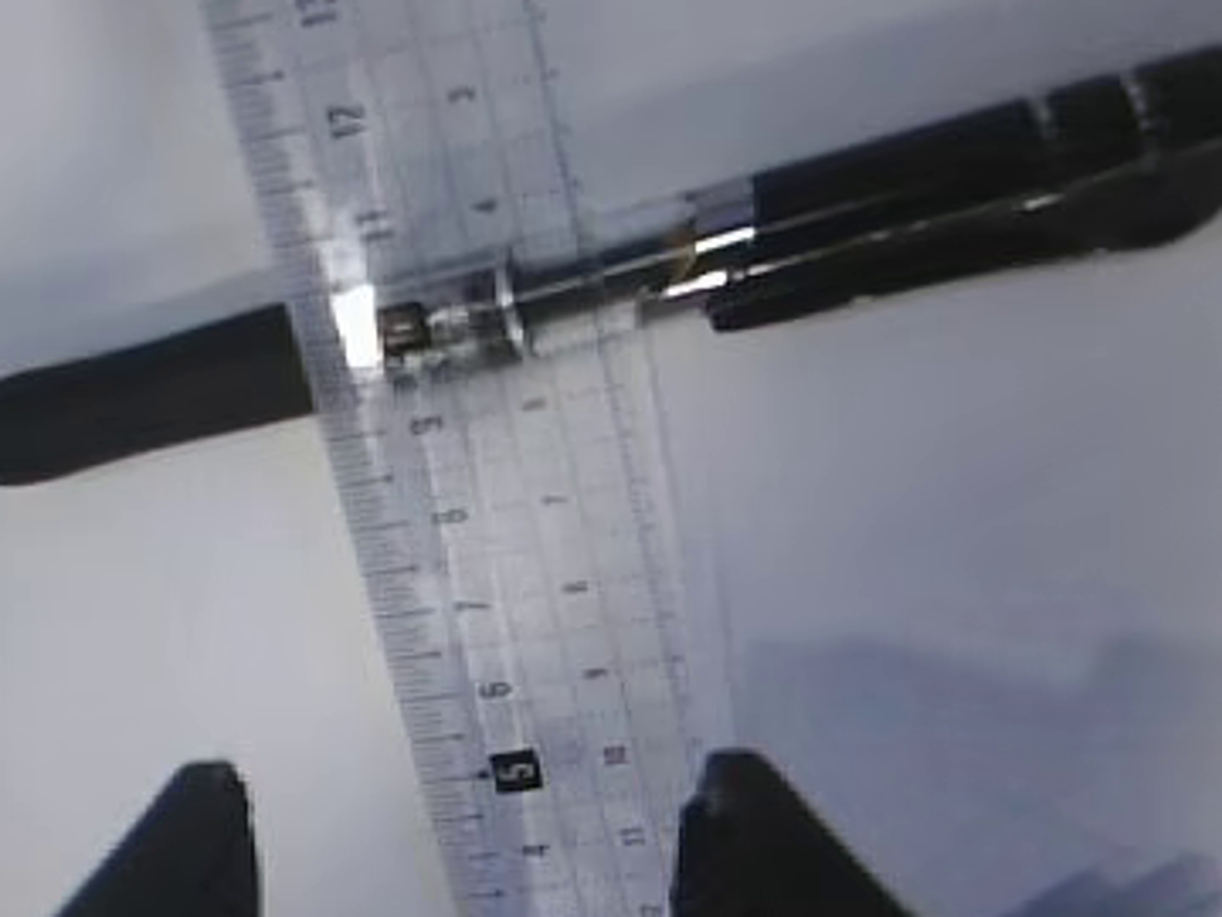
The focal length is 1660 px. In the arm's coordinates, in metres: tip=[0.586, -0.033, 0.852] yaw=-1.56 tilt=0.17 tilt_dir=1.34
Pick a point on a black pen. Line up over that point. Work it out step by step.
Black pen: pixel (571, 303)
Where the gripper would land: (529, 530)
Offset right in the picture ≈ 0.003 m
Offset up in the picture ≈ 0.023 m
Picture right, in the arm's axes = (cos(yaw), sin(yaw)) = (cos(-1.56), sin(-1.56)) = (0.011, -1.000)
Picture up, in the arm's axes = (-sin(yaw), cos(yaw)) = (1.000, 0.011)
Move = offset right × picture right + offset up × picture up = 0.003 × (0.011, -1.000) + 0.023 × (1.000, 0.011) = (0.023, -0.003) m
Goal = tip + move = (0.586, -0.033) + (0.023, -0.003) = (0.609, -0.036) m
Distance to move = √(0.023² + (-0.003)²) = 0.023 m
Lined up already (within 0.02 m)? 0.023 ≥ 0.02, so no
